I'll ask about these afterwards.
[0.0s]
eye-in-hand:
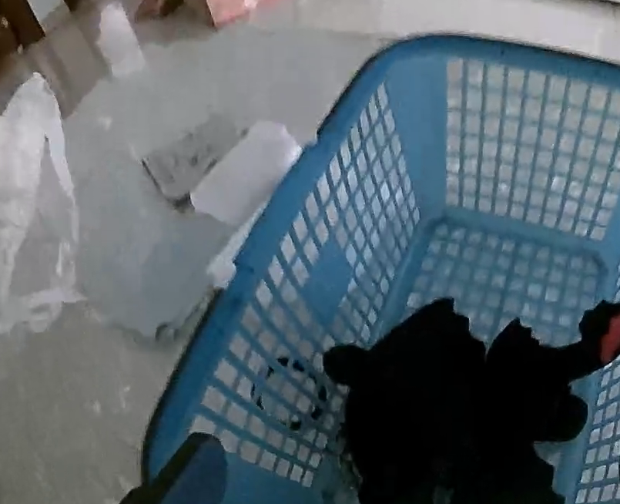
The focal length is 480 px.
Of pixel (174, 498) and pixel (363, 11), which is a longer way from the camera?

Pixel (363, 11) is deeper.

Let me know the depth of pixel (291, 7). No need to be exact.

Somewhere near 1.5 metres.

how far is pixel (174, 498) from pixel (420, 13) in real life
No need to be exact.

They're about 1.5 metres apart.

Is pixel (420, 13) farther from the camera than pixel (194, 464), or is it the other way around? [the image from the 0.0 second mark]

Pixel (420, 13) lies farther out.

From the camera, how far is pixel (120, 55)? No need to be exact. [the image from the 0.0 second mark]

Looks like 1.7 metres.

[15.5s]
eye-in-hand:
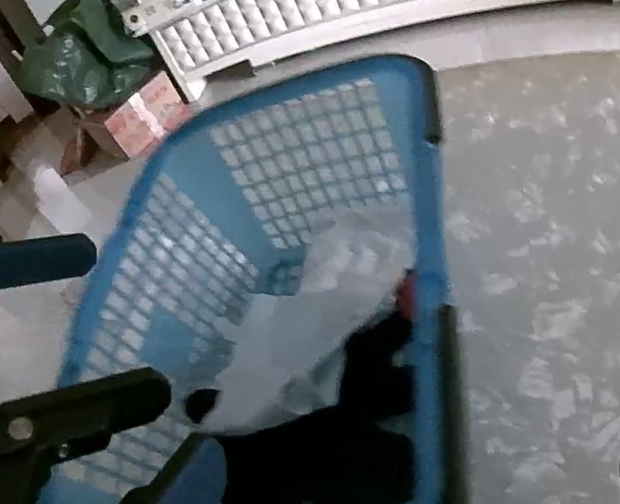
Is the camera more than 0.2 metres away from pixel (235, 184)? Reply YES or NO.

YES

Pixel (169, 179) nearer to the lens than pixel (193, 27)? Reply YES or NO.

YES

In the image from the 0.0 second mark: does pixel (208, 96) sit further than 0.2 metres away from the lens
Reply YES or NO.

YES

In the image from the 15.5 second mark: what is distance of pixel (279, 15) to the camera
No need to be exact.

I'd say 1.5 metres.

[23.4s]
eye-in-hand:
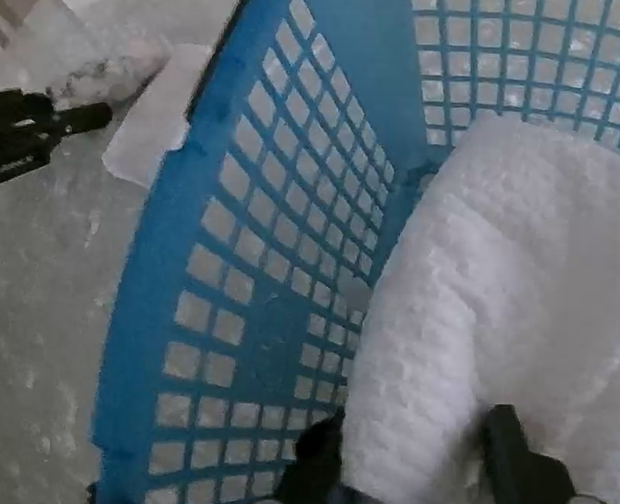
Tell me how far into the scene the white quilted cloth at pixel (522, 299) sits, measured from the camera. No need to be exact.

About 0.1 metres.

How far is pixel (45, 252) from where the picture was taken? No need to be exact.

Maybe 0.3 metres.

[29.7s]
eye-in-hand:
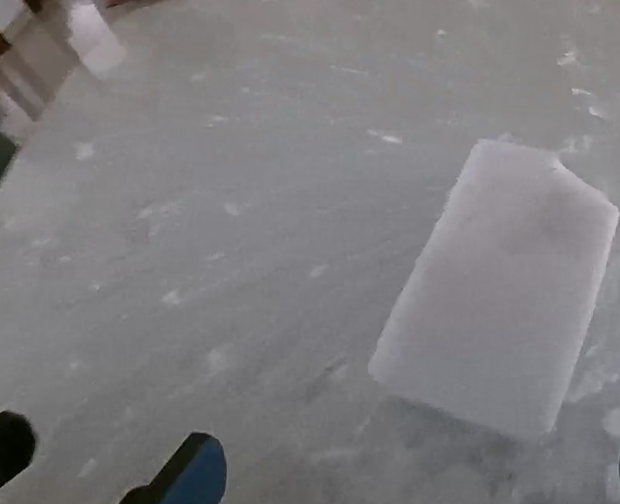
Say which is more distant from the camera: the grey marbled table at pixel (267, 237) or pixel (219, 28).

The more distant is pixel (219, 28).

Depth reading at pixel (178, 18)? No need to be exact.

0.3 metres.

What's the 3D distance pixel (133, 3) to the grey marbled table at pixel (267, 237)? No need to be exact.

About 1.7 metres apart.

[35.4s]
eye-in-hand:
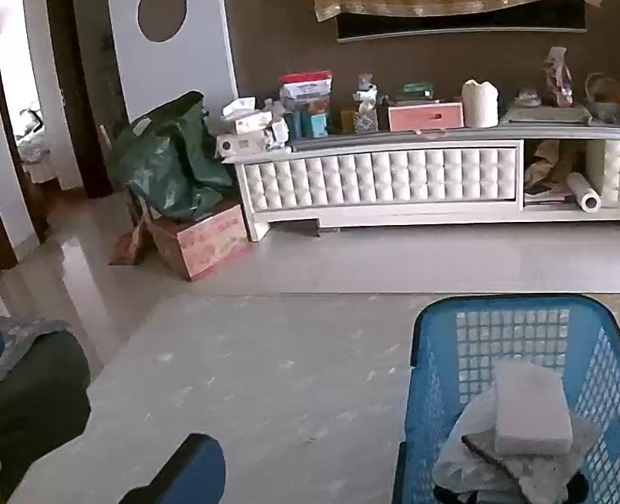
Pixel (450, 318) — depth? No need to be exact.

Estimated at 0.4 metres.

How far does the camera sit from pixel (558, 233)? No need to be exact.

Roughly 1.6 metres from the viewpoint.

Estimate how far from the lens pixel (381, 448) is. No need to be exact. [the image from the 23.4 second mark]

It's roughly 0.1 metres from the lens.

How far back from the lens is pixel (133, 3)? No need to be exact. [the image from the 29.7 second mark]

Close to 1.5 metres.

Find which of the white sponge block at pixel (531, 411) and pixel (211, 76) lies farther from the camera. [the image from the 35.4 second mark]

Pixel (211, 76), I'd say.

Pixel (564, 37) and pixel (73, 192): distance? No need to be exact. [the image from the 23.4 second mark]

My estimate is 0.3 metres.

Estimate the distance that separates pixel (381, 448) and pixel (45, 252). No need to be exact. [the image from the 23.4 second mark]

The distance is about 0.3 metres.

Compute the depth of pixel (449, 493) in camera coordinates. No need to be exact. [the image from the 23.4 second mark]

I'd estimate 0.1 metres.

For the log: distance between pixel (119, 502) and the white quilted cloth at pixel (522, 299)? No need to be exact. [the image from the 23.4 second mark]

Around 0.1 metres, point to point.

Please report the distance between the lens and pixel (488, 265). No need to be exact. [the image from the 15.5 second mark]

It's about 0.3 metres away.

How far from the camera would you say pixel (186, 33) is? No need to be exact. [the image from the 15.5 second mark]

Depth: 1.6 metres.

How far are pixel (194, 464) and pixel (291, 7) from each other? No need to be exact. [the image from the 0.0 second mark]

Estimated: 1.6 metres.

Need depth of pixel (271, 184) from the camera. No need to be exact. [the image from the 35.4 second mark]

Roughly 1.9 metres from the viewpoint.

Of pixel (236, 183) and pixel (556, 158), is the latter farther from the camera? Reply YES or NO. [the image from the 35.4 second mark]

NO

